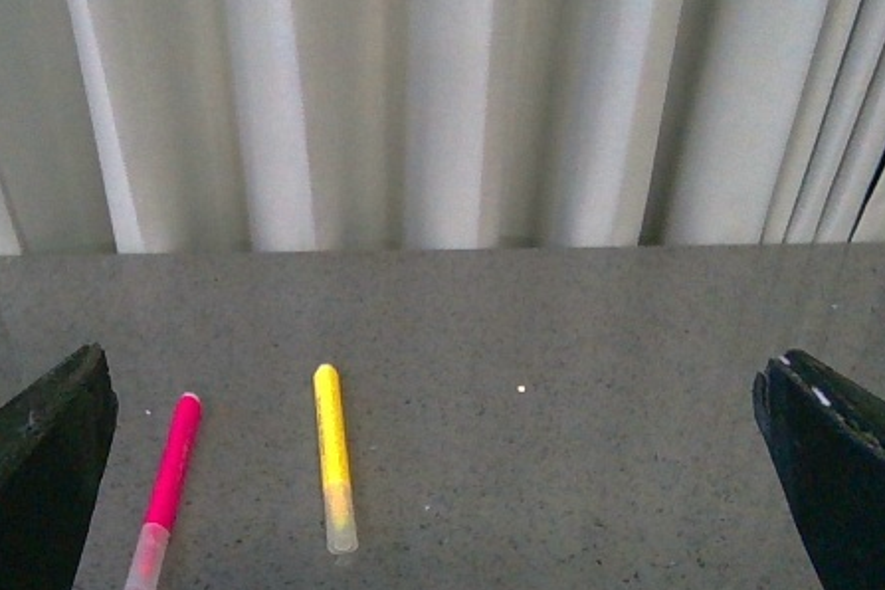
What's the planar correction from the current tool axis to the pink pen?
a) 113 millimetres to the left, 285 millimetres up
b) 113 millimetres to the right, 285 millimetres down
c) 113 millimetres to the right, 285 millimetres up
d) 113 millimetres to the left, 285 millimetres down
d
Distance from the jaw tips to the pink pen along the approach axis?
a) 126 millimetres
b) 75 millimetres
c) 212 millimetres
c
